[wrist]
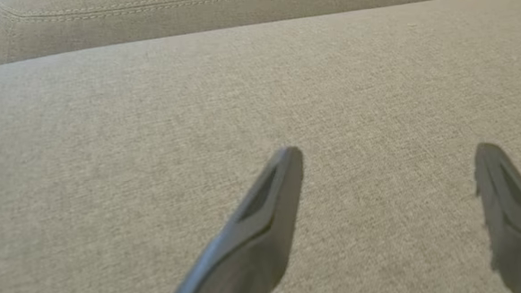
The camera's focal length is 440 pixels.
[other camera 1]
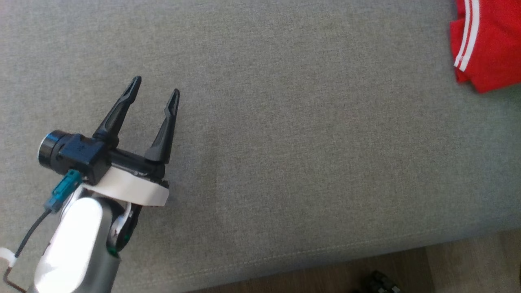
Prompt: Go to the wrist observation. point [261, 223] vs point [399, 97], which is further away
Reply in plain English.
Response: Of point [261, 223] and point [399, 97], the more remote from the camera is point [399, 97].

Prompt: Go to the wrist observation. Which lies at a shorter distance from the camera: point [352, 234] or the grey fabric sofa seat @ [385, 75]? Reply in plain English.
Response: Of the two, point [352, 234] and the grey fabric sofa seat @ [385, 75], the one nearest the camera is point [352, 234].

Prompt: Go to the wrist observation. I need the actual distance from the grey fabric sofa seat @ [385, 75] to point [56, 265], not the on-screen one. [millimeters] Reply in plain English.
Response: Between the grey fabric sofa seat @ [385, 75] and point [56, 265], the distance is 177 mm.

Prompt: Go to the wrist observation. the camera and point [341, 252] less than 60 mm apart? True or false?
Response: False

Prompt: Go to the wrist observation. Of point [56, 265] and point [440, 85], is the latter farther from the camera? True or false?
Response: True

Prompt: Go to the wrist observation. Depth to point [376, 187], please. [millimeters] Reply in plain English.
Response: The estimated depth of point [376, 187] from the camera is 179 mm.

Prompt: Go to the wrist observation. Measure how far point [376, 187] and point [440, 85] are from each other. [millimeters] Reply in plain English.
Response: In the real scene, point [376, 187] and point [440, 85] are separated by 90 mm, point to point.

